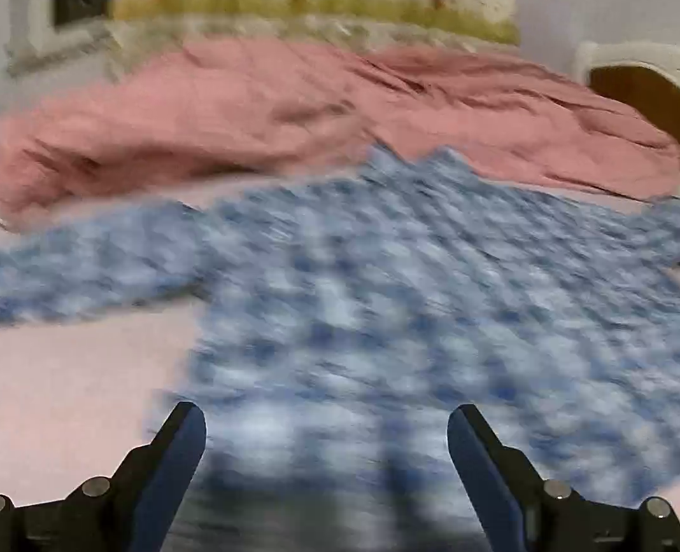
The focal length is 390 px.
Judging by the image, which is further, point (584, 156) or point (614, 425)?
point (584, 156)

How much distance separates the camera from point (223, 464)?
171mm

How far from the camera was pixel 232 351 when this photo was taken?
10.15 inches

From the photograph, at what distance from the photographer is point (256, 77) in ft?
1.92

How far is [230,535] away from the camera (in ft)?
0.46

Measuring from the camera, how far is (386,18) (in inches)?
39.57

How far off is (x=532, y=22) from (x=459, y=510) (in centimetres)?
169.7

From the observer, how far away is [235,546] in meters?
0.14

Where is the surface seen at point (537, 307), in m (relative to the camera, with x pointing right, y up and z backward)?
(0.179, -0.026, -0.324)

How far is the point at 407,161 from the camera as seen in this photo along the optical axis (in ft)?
2.22

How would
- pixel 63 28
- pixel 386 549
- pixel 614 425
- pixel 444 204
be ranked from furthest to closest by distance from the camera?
pixel 63 28 > pixel 444 204 > pixel 614 425 > pixel 386 549

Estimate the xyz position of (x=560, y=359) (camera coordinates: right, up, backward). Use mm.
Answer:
(168, -60, -259)

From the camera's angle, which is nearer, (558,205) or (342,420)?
(342,420)

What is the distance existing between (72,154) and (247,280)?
1.197 ft

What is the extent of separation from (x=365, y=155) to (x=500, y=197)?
0.24 m

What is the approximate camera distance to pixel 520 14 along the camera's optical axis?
3.823 ft

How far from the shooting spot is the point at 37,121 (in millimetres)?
418

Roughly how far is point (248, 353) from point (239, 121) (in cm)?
42.0

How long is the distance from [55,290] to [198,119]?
1.073 ft

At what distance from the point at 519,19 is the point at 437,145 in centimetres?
106.3

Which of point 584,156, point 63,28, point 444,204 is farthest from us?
point 63,28

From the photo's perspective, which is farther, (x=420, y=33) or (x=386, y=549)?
(x=420, y=33)

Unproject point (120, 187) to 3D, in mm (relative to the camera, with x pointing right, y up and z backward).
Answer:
(-343, 145, -538)
